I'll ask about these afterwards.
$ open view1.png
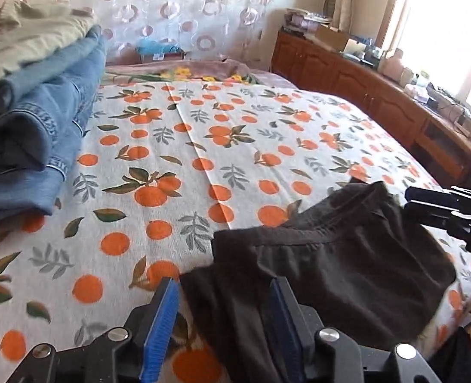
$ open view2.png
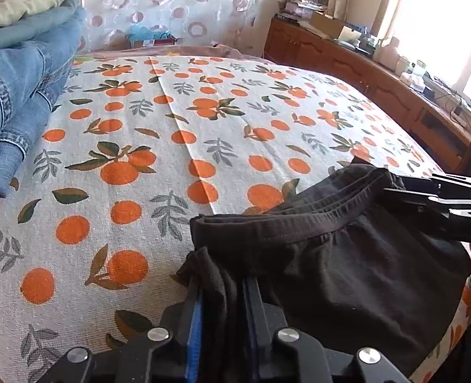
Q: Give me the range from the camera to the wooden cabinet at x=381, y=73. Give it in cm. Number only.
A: 125.9
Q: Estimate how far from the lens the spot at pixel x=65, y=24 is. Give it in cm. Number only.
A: 18.6
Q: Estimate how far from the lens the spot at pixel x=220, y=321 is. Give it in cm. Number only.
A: 9.7
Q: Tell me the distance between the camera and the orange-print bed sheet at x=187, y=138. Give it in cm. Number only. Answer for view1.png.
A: 28.0
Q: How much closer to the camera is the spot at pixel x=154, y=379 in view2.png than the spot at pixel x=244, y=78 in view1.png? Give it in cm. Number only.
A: 125.4
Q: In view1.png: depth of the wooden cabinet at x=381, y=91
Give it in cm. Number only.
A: 133.0
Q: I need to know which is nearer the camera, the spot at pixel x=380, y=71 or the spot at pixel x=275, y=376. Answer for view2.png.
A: spot at pixel x=275, y=376
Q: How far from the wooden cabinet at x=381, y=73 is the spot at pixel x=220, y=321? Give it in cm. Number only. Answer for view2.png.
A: 161.9
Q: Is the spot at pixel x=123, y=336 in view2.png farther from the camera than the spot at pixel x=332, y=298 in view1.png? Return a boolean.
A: False
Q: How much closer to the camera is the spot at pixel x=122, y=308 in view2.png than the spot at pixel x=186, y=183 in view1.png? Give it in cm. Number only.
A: 12.1
